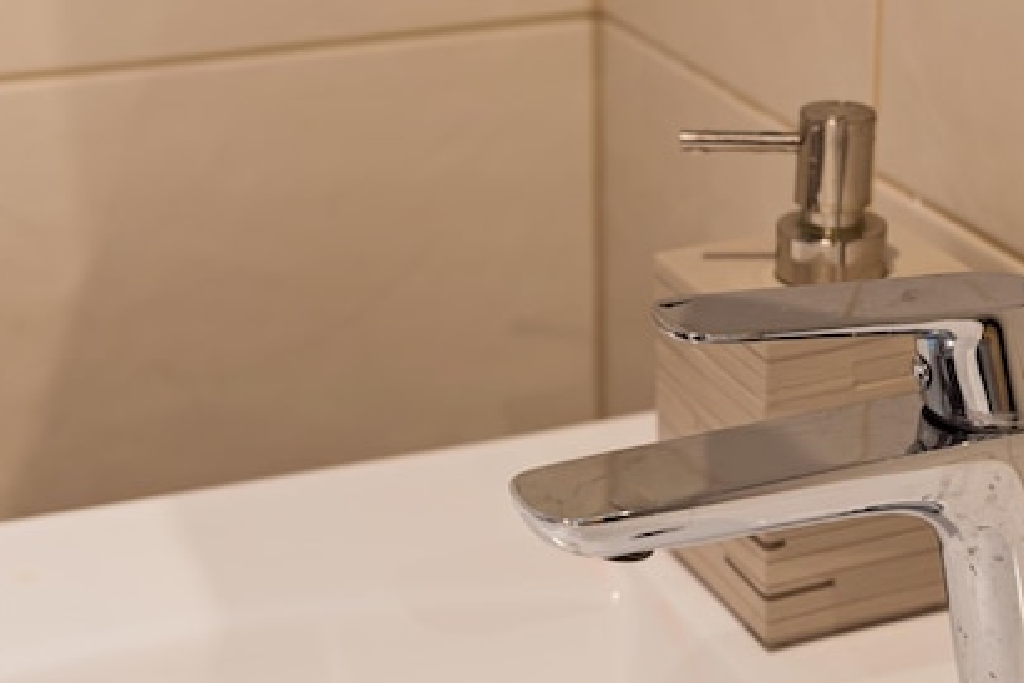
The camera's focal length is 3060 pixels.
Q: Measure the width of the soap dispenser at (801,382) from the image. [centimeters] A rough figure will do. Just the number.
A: 8
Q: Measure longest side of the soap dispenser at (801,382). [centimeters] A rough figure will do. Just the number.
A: 16
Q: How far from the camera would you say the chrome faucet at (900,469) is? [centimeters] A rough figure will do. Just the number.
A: 82
